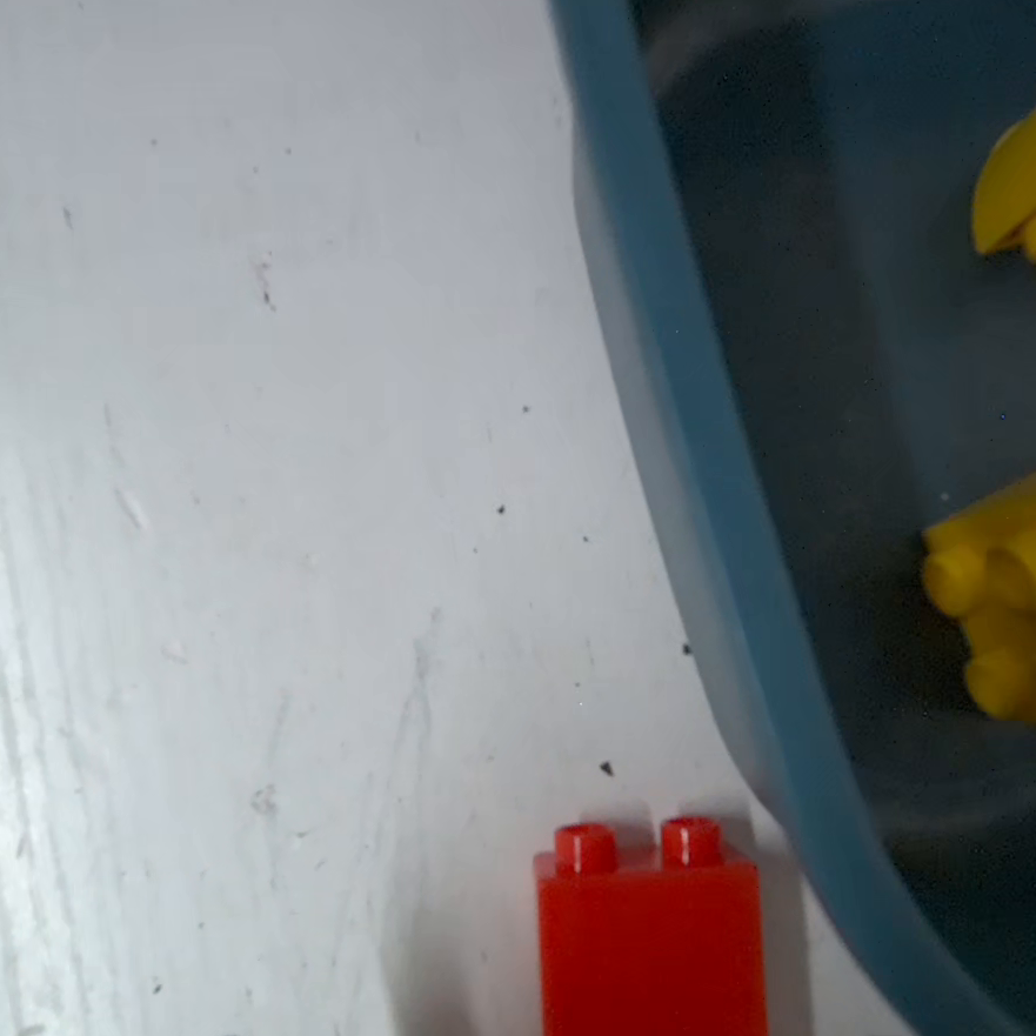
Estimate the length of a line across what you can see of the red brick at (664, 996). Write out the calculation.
True size ≈ 3.3 cm
Opposite edges: (542, 1003), (765, 991)
Size in pixels = √((765 - 542)² + (1003 - 991)²) = 223 px
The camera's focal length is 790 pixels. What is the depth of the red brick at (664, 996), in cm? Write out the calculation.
Depth = focal length × true size / size in pixels = 790 × 3.3 / 223 = 11.7 cm
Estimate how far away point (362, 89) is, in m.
0.131
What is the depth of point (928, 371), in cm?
13.2
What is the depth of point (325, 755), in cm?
12.6
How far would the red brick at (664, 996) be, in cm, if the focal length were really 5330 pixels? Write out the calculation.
Depth = focal length × true size / size in pixels = 5330 × 3.3 / 223 = 78.9 cm
